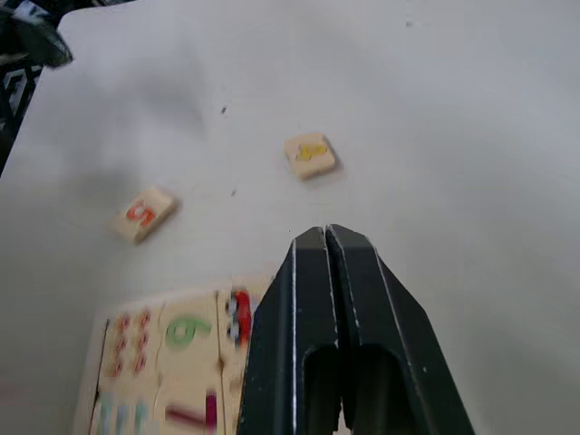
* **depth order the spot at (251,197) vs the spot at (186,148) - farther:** The spot at (186,148).
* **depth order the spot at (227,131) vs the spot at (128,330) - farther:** The spot at (227,131).
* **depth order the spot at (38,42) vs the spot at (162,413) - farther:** The spot at (38,42).
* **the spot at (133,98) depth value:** 30.9 centimetres.
